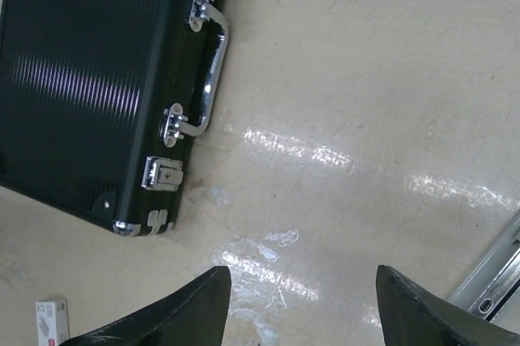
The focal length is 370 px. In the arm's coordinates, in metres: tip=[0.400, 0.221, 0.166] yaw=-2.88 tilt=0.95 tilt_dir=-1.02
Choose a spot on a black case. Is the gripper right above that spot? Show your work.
Black case: pixel (96, 72)
Where the gripper would land: (372, 254)
Gap right in the picture ≈ -0.215 m
Gap up in the picture ≈ 0.152 m
Picture right, in the arm's axes = (cos(yaw), sin(yaw)) = (cos(-2.88), sin(-2.88)) = (-0.966, -0.259)
Picture up, in the arm's axes = (-sin(yaw), cos(yaw)) = (0.259, -0.966)
Move = gap right × picture right + gap up × picture up = -0.215 × (-0.966, -0.259) + 0.152 × (0.259, -0.966) = (0.247, -0.091) m
Target = tip + move = (0.400, 0.221) + (0.247, -0.091) = (0.647, 0.130) m
Length of the move = √(0.247² + (-0.091)²) = 0.263 m
Lined up (within 0.02 m)? 0.263 ≥ 0.02, so no
